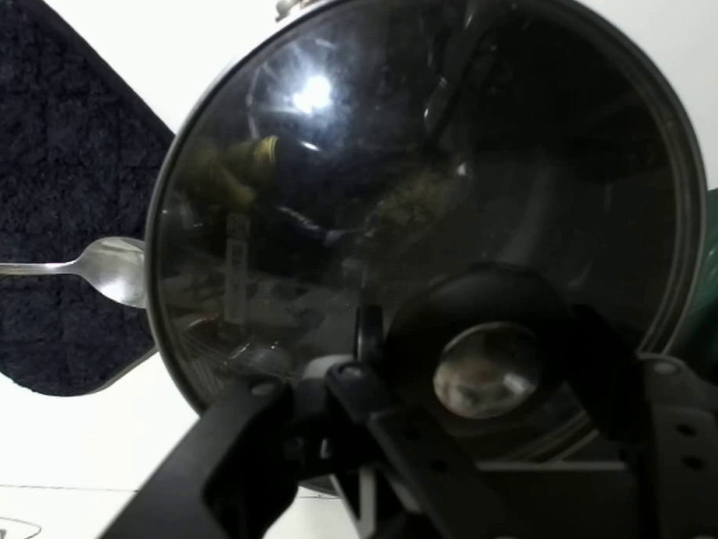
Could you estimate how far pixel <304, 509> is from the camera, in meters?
0.387 meters
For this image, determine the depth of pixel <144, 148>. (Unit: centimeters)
27.5 centimeters
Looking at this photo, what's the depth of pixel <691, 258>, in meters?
0.193 meters
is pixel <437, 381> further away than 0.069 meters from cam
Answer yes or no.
yes
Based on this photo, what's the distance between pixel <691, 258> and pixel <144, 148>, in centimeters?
23.8 centimeters
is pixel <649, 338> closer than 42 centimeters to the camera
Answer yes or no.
yes
